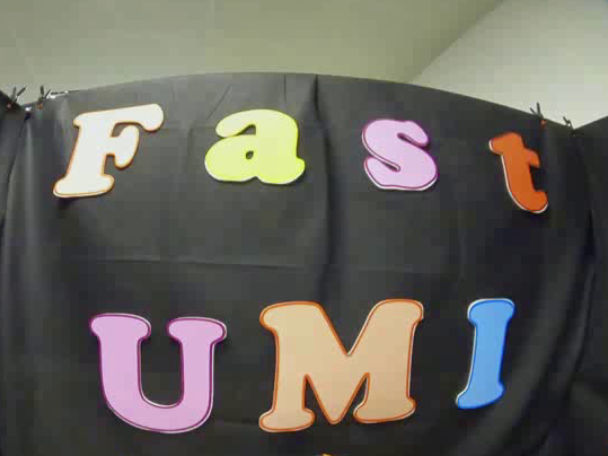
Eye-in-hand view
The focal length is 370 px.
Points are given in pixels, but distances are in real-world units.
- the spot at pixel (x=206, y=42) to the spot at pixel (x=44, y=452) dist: 265.4cm
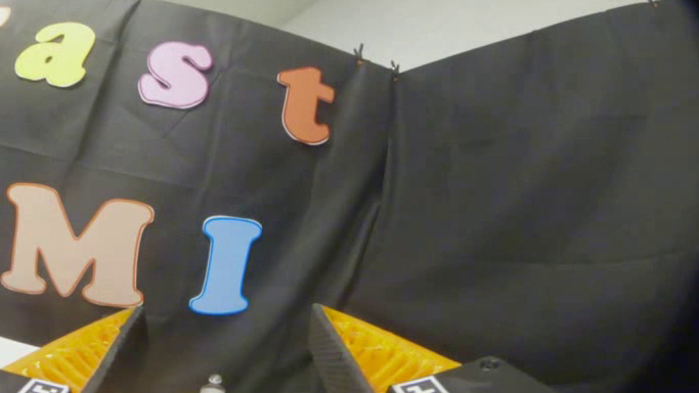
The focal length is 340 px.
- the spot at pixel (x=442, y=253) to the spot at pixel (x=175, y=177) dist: 76.3cm
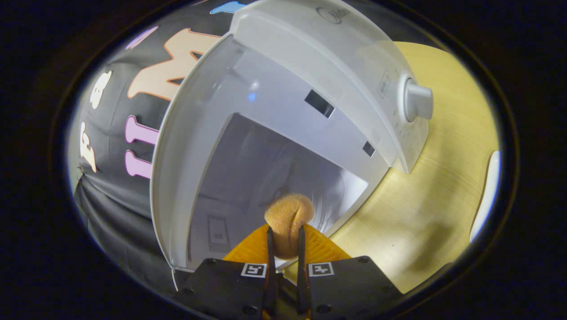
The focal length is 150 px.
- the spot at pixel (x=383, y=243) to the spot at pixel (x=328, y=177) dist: 14.6cm
